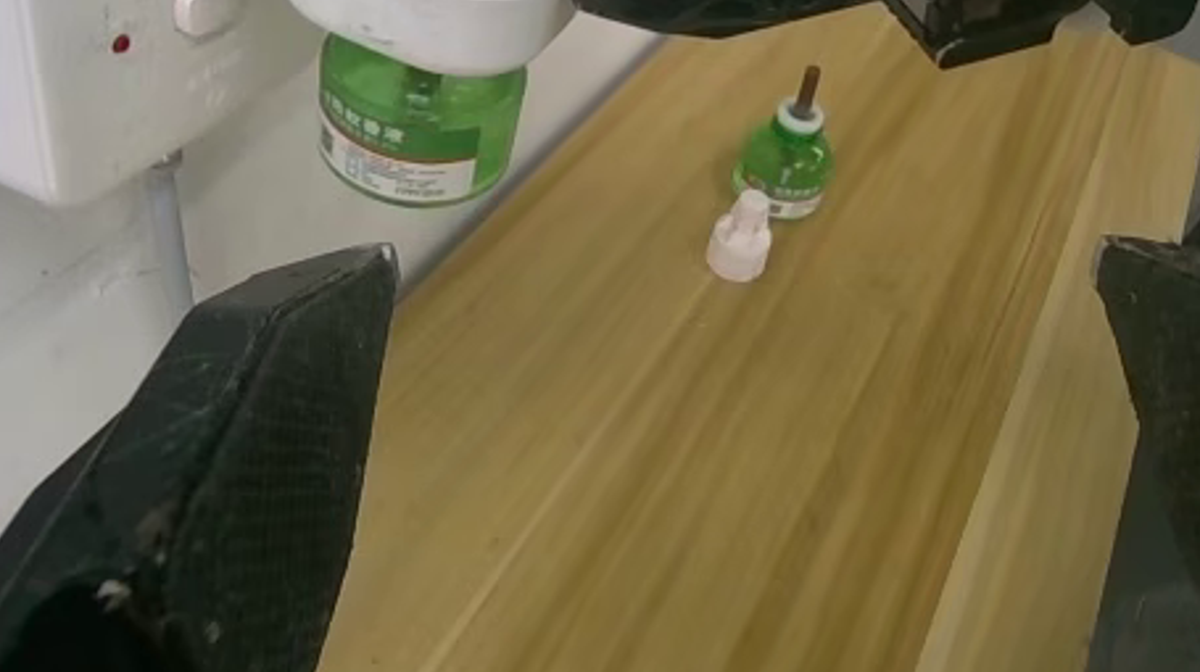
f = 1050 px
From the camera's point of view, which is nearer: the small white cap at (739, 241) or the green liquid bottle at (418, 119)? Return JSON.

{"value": "green liquid bottle"}

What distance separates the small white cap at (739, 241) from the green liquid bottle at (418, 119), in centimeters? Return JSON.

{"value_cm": 26.3}

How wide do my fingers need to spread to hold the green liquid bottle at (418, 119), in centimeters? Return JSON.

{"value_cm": 4.1}

